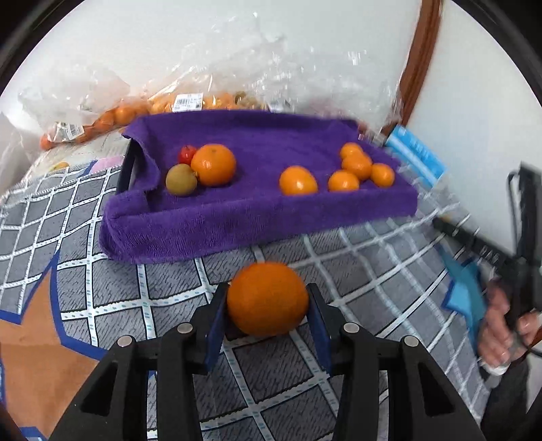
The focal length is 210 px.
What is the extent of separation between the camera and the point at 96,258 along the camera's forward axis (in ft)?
0.358

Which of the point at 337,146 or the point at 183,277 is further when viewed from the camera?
the point at 337,146

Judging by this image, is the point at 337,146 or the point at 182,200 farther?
the point at 337,146

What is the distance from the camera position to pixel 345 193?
0.528 feet

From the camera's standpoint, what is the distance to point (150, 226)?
0.107 meters

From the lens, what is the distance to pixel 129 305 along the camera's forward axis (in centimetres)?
10.0

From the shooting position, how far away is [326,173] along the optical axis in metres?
0.239

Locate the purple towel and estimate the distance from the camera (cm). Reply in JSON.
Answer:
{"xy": [257, 217], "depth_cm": 13.5}

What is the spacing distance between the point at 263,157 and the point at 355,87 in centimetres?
26.5

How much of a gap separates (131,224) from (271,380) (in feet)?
0.379

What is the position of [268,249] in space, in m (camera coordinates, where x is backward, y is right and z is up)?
(-0.150, 0.000, -0.010)

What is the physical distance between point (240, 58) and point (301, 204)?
352 mm

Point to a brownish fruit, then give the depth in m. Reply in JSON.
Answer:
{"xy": [181, 180], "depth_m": 0.153}

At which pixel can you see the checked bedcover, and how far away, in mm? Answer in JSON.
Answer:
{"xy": [356, 258], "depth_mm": 166}

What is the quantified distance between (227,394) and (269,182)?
182 mm

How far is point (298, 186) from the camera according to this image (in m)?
0.172

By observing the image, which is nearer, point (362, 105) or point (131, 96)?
point (131, 96)

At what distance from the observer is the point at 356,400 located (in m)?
0.041

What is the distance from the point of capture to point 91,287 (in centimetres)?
9.7

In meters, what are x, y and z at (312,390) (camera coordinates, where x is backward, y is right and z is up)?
(-0.089, 0.025, -0.085)
